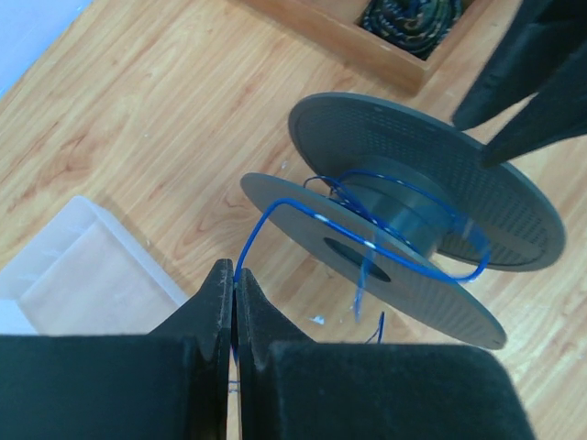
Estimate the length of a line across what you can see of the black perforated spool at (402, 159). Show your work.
Physical size ≈ 17.6 cm
Opposite edges: (297, 103), (563, 246)
Size in pixels = sqrt((563 - 297)^2 + (246 - 103)^2) = 302 px
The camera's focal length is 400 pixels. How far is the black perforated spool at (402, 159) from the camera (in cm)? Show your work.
Depth = focal length * physical size / size in pixels = 400 * 17.6 / 302 = 23.3 cm
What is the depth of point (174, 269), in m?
0.411
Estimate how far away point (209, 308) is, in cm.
9.9
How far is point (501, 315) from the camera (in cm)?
34.4
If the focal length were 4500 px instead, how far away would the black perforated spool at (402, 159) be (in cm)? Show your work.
Depth = focal length * physical size / size in pixels = 4500 * 17.6 / 302 = 262.3 cm
